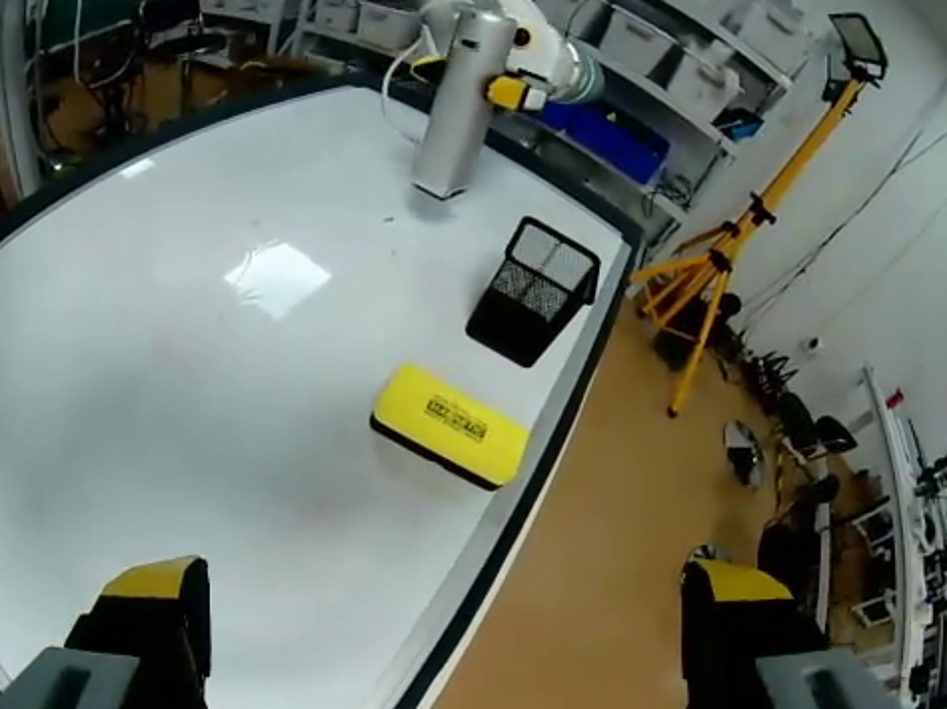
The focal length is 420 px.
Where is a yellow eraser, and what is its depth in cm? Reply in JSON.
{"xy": [424, 414], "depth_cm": 29.1}
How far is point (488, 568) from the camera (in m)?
0.279
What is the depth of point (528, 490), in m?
0.325
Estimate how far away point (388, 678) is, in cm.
21.3
